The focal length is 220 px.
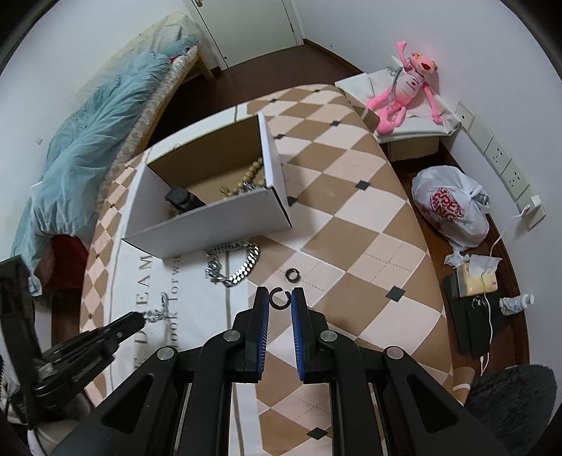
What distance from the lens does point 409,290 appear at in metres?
0.165

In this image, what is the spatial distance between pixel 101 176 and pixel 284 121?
0.523 metres

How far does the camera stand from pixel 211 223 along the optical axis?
0.650ft

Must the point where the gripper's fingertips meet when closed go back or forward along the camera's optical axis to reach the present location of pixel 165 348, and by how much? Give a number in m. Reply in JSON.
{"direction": "back", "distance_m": 0.062}

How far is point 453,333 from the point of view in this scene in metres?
0.448

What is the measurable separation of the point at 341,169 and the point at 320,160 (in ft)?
0.097

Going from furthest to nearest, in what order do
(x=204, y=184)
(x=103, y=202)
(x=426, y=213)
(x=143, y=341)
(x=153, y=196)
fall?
(x=426, y=213) → (x=103, y=202) → (x=204, y=184) → (x=153, y=196) → (x=143, y=341)

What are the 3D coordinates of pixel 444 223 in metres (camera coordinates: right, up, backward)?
(0.474, 0.042, -0.486)

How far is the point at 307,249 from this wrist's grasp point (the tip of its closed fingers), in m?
0.090

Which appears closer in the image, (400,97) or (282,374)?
(282,374)

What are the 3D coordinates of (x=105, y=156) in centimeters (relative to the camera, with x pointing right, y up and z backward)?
(-51.8, 24.5, -45.5)

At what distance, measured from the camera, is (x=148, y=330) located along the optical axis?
22.2 centimetres

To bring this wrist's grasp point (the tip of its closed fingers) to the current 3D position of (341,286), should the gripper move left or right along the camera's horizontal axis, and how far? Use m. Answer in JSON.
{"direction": "right", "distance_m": 0.055}

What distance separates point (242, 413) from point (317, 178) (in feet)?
0.873

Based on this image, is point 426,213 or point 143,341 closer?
point 143,341

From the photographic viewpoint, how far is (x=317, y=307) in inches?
7.30

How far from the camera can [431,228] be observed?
587 mm

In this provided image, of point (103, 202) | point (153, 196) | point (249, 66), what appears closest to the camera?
point (153, 196)

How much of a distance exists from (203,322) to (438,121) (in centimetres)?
84.7

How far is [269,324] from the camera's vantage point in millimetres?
190

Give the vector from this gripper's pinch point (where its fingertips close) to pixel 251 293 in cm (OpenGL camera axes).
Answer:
(-2.9, -1.8, -7.9)

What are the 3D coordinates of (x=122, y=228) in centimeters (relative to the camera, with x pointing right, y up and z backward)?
(-28.8, 1.8, -32.3)

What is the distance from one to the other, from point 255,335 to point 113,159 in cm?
71.6

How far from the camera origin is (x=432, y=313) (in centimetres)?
15.0

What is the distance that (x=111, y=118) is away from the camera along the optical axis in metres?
0.479

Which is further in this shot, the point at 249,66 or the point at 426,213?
the point at 249,66

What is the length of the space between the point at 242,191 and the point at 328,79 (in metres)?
1.394
